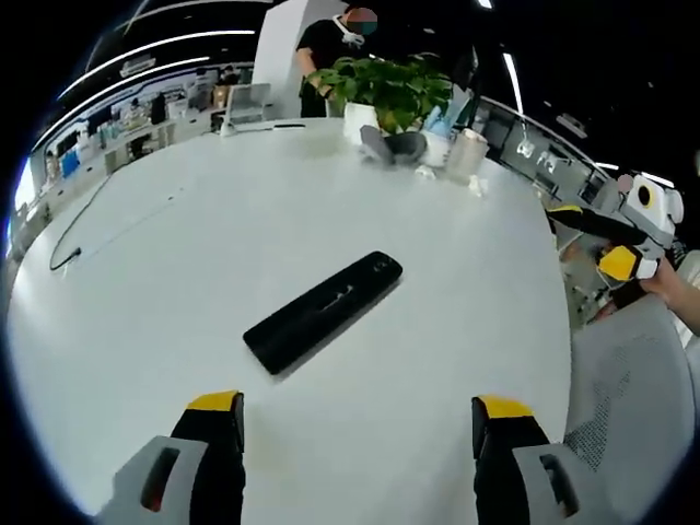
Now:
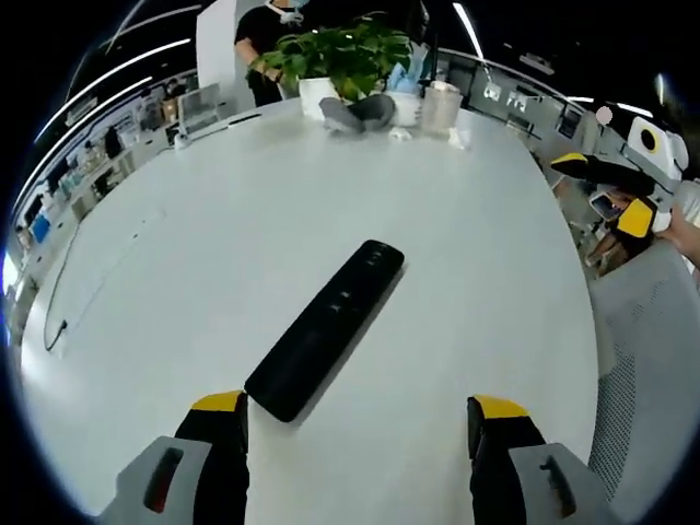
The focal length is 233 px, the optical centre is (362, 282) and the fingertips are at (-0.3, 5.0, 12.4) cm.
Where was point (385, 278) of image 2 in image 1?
[383, 284]
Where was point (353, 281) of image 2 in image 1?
[358, 279]
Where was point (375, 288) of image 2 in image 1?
[373, 289]
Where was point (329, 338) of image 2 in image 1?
[326, 315]
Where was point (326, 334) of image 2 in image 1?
[324, 312]
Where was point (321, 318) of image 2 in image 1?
[322, 299]
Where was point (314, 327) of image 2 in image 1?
[314, 305]
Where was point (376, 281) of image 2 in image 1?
[376, 285]
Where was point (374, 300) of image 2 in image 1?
[369, 299]
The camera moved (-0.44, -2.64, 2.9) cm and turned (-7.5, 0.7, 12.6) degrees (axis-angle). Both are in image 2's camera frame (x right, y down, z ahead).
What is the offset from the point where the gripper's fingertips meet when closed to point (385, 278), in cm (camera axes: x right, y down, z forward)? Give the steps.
Match in image 1: (383, 284)
Lens distortion: small
Without the rotation = (383, 284) rotated by (7.5, -0.7, -12.6) degrees = (377, 249)
Shift in y = 249 − 278 = -29 px
Pixels from centre = 249 − 282 = -33 px
Depth = (focal length × move down − pixels from centre × move ahead) / shift = (233 × (-2.64) − (-33) × 2.9) / (-29) = (-615.12 − (-95.7)) / (-29) = -519.42 / (-29) = 17.9 cm
Right of the camera = (x − centre x) × depth / focal length = (385 − 362) × 17.9 / 233 = 1.8 cm
Down from the camera = (y − centre y) × depth / focal length = (278 − 282) × 17.9 / 233 = -0.3 cm
From the fingertips = (right, down, depth) − fingertips = (1.8, -0.3, 17.9) − (-0.3, 5.0, 12.4) = (2.1, -5.3, 5.5) cm
If I closed now, would that point be between the fingertips? no
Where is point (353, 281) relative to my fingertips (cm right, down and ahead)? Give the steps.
Match in image 1: (358, 279)
Lens distortion: small
Without the rotation = (358, 279) rotated by (7.5, -0.7, -12.6) degrees = (351, 250)
Shift in y = 250 − 281 = -31 px
Pixels from centre = 250 − 282 = -32 px
Depth = (focal length × move down − pixels from centre × move ahead) / shift = (233 × (-2.64) − (-32) × 2.9) / (-31) = (-615.12 − (-92.8)) / (-31) = -522.32 / (-31) = 16.8 cm
Right of the camera = (x − centre x) × depth / focal length = (353 − 362) × 16.8 / 233 = -0.6 cm
Down from the camera = (y − centre y) × depth / focal length = (281 − 282) × 16.8 / 233 = -0.1 cm
From the fingertips = (right, down, depth) − fingertips = (-0.6, -0.1, 16.8) − (-0.3, 5.0, 12.4) = (-0.3, -5.1, 4.4) cm
If I closed now, would that point be between the fingertips? no
